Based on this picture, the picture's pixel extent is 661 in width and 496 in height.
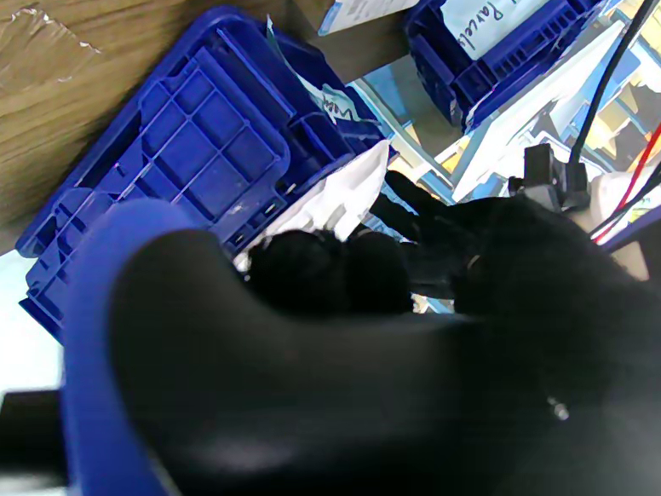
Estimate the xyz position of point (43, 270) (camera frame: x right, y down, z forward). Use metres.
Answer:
(-0.222, 0.018, 0.376)

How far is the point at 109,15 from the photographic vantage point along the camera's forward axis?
28.8cm

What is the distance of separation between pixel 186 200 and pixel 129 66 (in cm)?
10.5

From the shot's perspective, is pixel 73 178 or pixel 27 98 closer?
pixel 27 98

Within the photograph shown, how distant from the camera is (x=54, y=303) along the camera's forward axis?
0.39 meters

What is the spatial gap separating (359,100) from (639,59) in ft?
2.69

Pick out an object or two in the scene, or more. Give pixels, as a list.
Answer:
- scanner (96,380)

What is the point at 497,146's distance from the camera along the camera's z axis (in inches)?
30.97

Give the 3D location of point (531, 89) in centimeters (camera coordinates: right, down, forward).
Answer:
(38.0, -29.7, 85.6)

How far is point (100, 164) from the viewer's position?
1.213 feet

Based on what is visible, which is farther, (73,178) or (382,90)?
(382,90)

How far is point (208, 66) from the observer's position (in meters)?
0.29

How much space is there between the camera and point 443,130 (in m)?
0.77

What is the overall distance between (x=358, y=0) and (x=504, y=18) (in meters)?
0.25

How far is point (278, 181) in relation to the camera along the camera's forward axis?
315 millimetres

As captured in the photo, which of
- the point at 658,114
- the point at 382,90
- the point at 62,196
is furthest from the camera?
the point at 658,114

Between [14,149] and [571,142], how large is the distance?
852mm

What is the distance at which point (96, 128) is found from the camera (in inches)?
14.65
